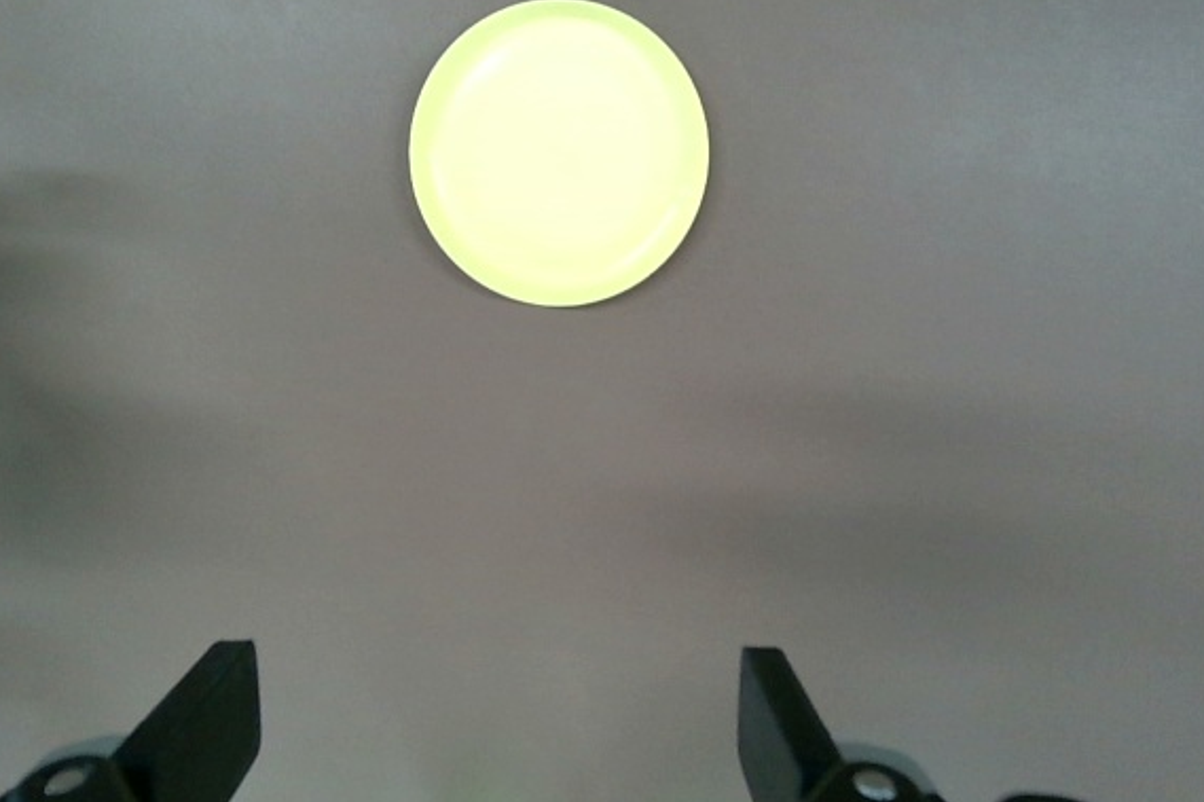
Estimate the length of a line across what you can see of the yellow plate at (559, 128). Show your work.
Physical span ≈ 18.4 cm
Edge pixels: (411, 152), (707, 152)
Span in the image = 707 - 411 = 296 px
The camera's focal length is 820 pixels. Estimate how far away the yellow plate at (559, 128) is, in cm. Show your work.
Depth = focal length × physical span / span in the image = 820 × 18.4 / 296 = 51.0 cm
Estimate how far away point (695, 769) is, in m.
0.628
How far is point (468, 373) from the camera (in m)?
0.558
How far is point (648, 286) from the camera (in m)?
0.540
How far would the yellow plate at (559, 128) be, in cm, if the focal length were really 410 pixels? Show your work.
Depth = focal length × physical span / span in the image = 410 × 18.4 / 296 = 25.5 cm
